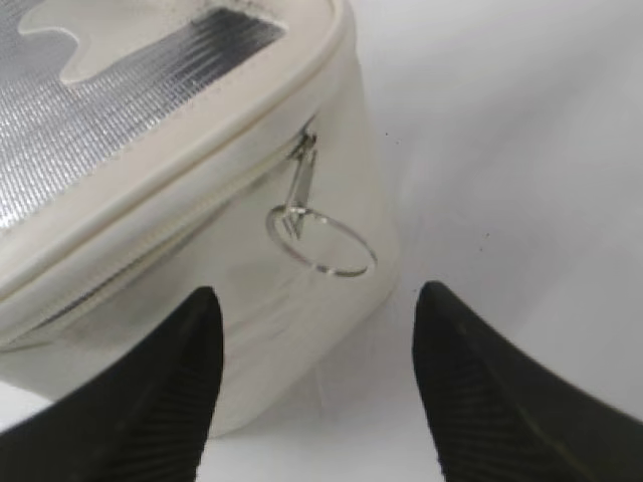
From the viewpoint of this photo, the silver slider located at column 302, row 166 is 5.4 inches away.
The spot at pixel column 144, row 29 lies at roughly 6.0 inches from the camera.
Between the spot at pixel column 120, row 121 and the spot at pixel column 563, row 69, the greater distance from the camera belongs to the spot at pixel column 563, row 69.
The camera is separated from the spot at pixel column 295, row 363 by 8.8 inches.
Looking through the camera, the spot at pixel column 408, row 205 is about 11.2 inches away.
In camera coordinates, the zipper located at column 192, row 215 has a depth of 4.5 inches.
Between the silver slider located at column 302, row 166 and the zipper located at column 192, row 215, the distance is 1.4 inches.
